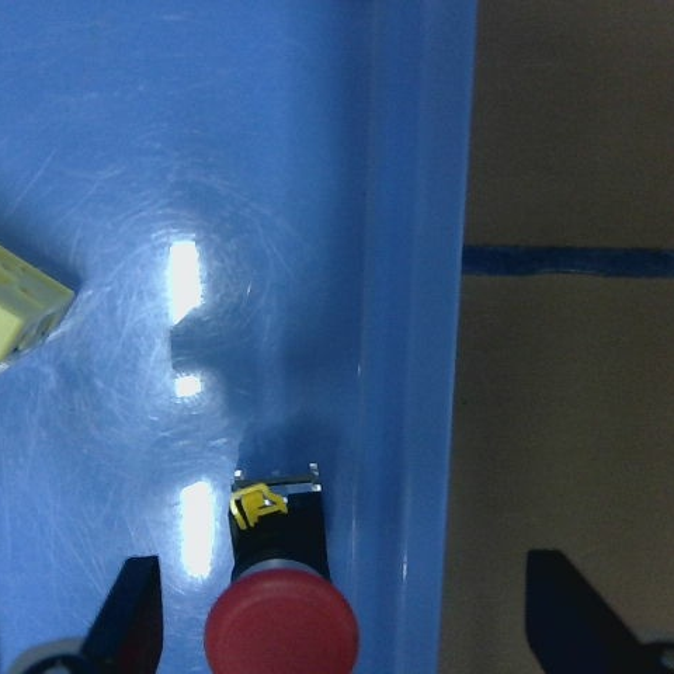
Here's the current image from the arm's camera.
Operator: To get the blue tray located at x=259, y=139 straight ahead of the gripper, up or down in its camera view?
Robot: From the wrist cam's viewpoint, getting the tool on the blue tray located at x=259, y=139 means going up.
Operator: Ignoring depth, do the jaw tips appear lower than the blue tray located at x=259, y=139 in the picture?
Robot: Yes.
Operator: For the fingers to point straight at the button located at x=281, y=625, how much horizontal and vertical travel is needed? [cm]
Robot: The planar move that aligns the end effector with the button located at x=281, y=625 is 1.4 centimetres left and 1.2 centimetres down.
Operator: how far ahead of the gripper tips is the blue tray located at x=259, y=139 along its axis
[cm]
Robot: Looking down the gripper's axis, the fingertips are behind the blue tray located at x=259, y=139 by 6.0 centimetres.
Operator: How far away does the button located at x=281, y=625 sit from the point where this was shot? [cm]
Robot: The distance from the camera to the button located at x=281, y=625 comes out to 15.8 centimetres.
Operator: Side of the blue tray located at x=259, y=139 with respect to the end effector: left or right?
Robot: The blue tray located at x=259, y=139 lies to the gripper's left.
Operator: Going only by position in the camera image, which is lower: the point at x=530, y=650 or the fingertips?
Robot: The point at x=530, y=650 is lower in the camera image.
